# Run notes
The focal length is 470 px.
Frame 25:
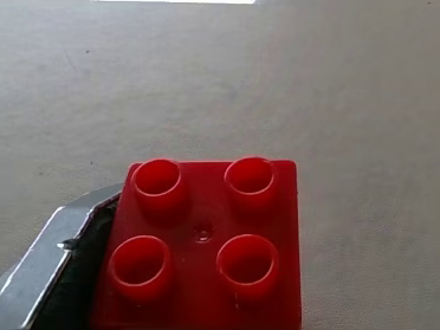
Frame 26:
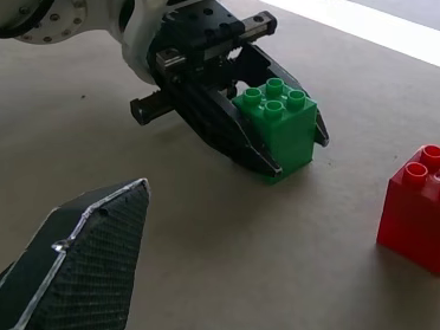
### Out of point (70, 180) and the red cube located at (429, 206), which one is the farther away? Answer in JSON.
{"result": "point (70, 180)"}

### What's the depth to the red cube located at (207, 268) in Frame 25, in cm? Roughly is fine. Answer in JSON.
{"result_cm": 7}

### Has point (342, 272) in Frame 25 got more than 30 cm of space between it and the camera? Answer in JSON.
{"result": false}

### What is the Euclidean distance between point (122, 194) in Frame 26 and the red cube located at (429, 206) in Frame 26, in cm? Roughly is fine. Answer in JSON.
{"result_cm": 14}

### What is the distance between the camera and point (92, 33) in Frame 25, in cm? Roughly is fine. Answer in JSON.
{"result_cm": 20}

